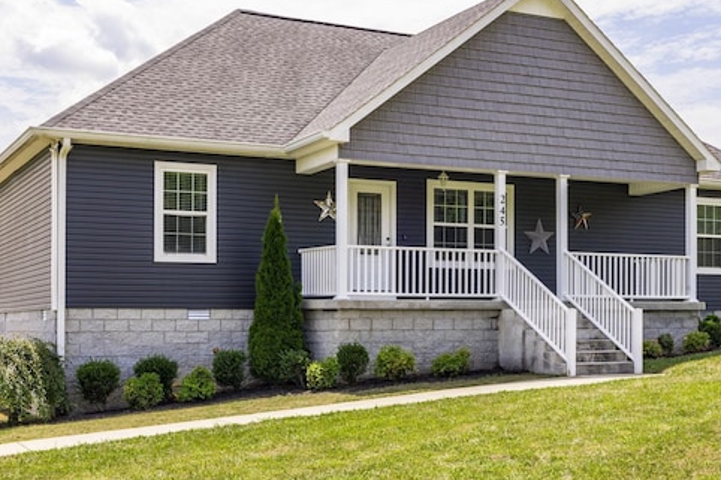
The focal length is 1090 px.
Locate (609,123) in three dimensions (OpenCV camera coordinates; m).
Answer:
(4.49, -2.10, 19.58)

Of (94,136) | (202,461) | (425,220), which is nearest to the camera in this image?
(202,461)

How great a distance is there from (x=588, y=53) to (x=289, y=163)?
18.8ft

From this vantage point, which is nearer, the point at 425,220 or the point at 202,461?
the point at 202,461

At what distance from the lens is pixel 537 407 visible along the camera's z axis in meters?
12.6

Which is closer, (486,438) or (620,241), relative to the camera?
(486,438)

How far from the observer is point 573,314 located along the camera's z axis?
16643 millimetres

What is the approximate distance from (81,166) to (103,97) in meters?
1.58

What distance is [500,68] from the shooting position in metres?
18.7

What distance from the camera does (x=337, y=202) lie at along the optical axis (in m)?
17.4

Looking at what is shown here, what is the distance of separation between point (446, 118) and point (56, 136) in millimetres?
6308

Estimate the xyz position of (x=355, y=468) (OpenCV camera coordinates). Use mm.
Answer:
(-49, 2149, 10243)

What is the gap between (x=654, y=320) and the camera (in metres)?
19.9

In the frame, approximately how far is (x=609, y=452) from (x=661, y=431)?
0.83 meters

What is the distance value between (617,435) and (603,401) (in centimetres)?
203

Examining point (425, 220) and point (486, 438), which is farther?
point (425, 220)

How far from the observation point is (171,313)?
1782 centimetres

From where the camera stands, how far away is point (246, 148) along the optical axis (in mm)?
18060

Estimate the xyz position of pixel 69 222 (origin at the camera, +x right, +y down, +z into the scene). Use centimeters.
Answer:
(-460, -28, 1719)

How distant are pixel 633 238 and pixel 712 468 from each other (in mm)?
13386

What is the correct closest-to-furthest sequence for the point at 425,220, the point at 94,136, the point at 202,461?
the point at 202,461 → the point at 94,136 → the point at 425,220

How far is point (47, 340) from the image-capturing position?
17.6 metres

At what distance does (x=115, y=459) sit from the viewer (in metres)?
11.4
